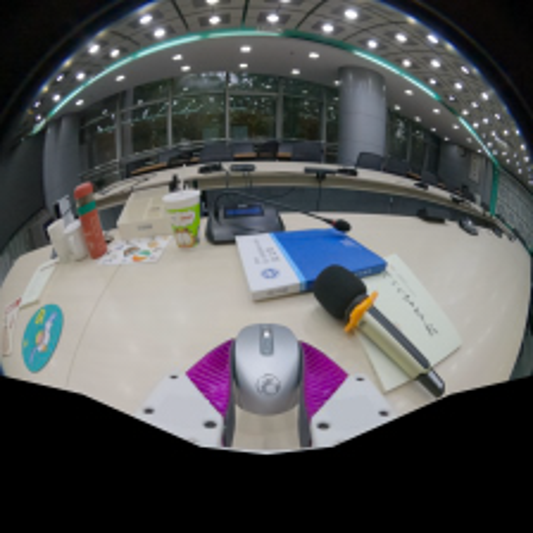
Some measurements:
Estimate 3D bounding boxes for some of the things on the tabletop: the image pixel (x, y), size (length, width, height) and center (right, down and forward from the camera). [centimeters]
1. black conference microphone: [339, 291]; [27.9, 4.8, 7.4]; [17.0, 10.0, 23.0] cm

